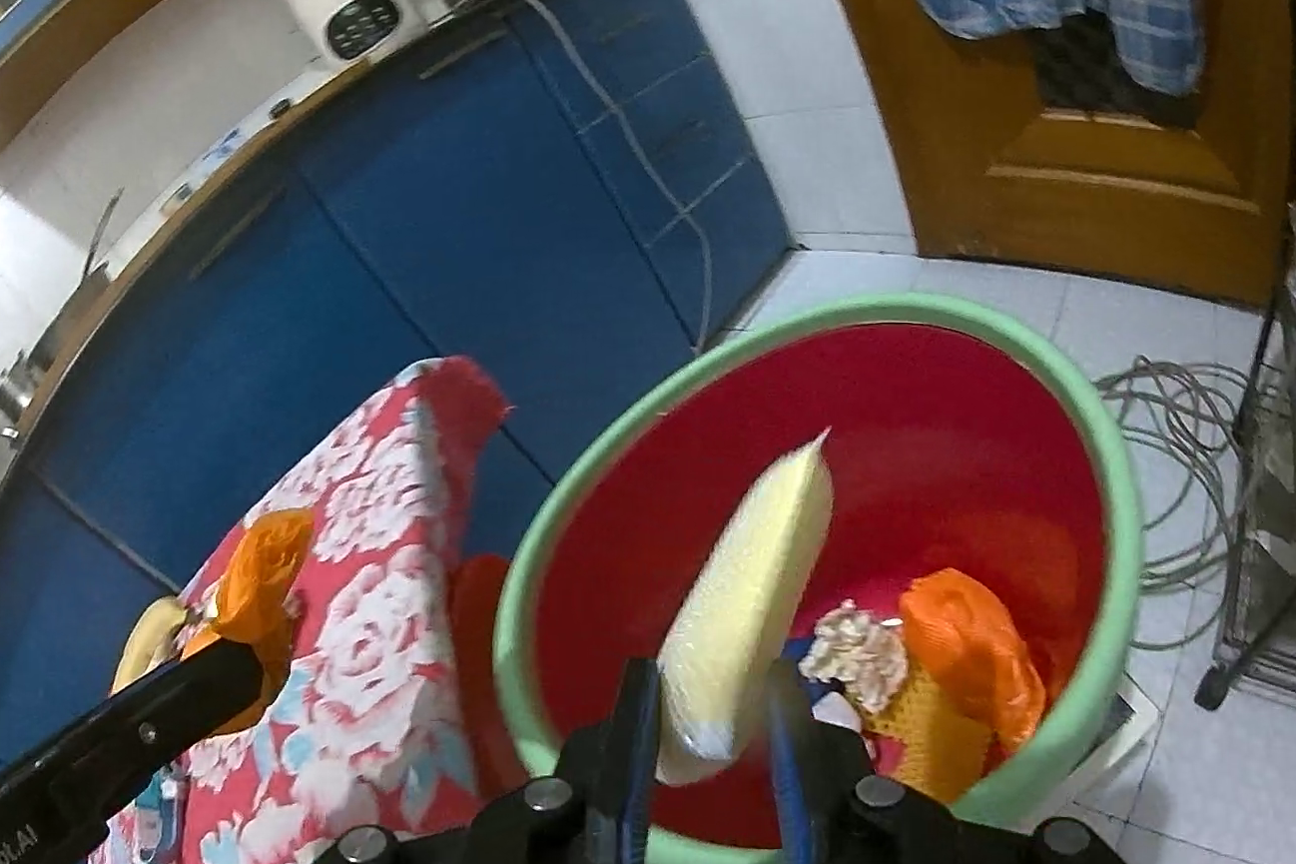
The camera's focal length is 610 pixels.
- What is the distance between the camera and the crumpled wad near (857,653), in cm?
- That's 36.9 cm.
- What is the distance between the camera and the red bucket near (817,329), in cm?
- That's 28.0 cm.
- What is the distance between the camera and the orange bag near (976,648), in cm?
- That's 34.6 cm.
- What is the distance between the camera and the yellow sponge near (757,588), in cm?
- That's 12.9 cm.
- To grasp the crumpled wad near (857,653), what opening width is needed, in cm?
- Something like 4.5 cm.
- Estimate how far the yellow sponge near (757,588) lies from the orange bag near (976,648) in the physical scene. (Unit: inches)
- It's about 10.7 in.
